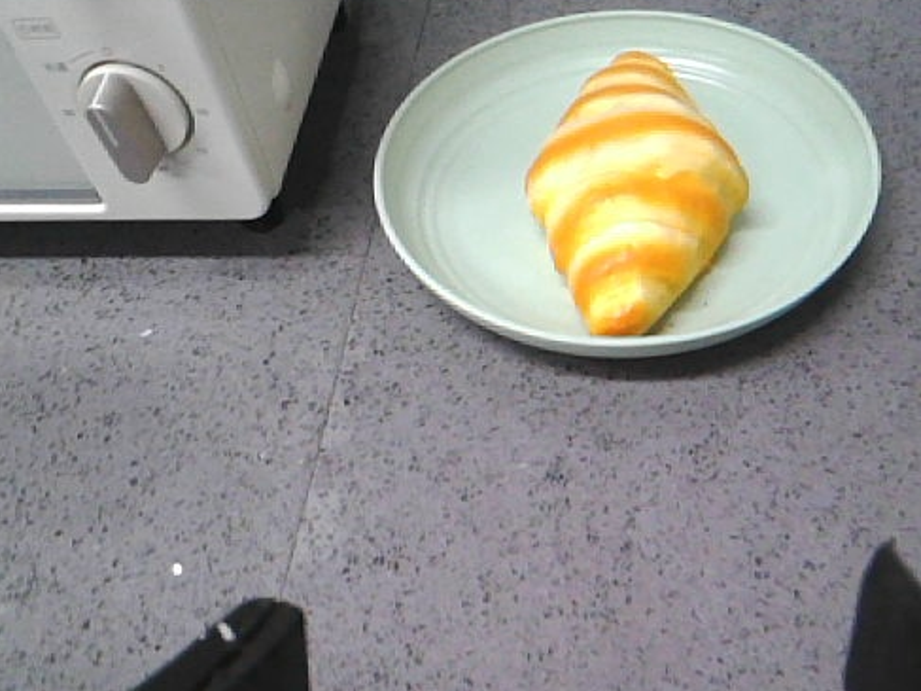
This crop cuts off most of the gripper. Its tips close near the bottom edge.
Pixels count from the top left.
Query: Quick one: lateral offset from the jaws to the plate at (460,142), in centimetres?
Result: left by 4.6 cm
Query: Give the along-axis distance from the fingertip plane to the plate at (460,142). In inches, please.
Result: about 12.6 in
